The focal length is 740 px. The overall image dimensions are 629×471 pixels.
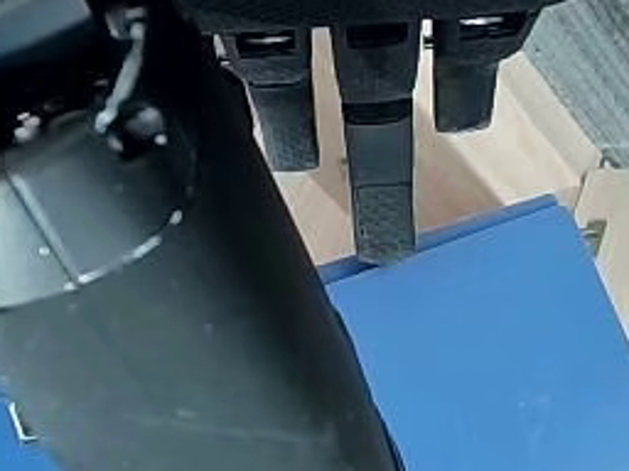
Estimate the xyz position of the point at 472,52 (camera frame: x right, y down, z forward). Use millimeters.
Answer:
(27, -32, 132)

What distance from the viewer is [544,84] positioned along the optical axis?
2.537 ft

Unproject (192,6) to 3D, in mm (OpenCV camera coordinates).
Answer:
(-13, -24, 76)

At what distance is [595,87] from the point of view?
778 mm

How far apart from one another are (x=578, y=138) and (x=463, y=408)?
2.205ft

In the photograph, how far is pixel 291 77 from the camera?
13.9cm

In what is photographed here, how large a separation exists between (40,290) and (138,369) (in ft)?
0.039

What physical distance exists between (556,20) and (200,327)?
2.445 ft

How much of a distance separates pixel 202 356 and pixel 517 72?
73.6 centimetres

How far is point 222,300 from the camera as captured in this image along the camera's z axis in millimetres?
67

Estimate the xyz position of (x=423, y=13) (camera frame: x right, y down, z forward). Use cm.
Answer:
(1.2, -2.5, 8.5)

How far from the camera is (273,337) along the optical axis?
0.072m

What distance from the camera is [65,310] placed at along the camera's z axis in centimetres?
6.2

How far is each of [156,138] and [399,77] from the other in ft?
0.291

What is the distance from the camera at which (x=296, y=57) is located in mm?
133

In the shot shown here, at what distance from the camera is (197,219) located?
0.064 meters

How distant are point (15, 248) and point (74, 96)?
1.4cm

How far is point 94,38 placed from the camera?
0.060 meters
